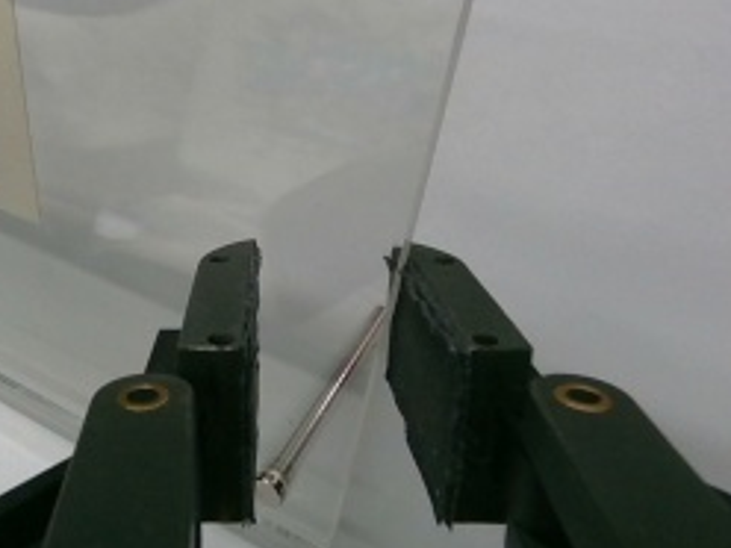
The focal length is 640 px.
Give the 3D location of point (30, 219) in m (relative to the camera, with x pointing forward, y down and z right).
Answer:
(0.199, -0.018, -0.111)

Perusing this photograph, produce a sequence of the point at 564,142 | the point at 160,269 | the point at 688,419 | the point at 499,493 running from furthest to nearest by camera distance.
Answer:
the point at 564,142, the point at 160,269, the point at 688,419, the point at 499,493

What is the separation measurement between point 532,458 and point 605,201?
0.152 metres

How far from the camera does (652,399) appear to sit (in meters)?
0.171

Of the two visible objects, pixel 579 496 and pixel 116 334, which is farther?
pixel 116 334

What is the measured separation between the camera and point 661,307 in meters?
0.187

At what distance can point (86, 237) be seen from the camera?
0.645 ft

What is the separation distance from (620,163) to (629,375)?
0.077 m

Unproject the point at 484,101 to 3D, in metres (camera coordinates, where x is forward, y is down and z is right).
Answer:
(0.235, -0.062, 0.042)

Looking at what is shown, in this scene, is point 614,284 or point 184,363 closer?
point 184,363

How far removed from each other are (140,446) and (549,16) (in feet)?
0.836

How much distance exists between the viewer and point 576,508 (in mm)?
62

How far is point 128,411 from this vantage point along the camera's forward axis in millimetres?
66

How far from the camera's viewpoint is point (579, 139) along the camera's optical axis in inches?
8.83

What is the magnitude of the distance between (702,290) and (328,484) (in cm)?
11.6

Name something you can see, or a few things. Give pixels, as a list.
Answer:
- pane [269, 78]

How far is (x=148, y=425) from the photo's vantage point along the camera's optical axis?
0.064m

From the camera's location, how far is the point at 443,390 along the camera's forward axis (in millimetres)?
83
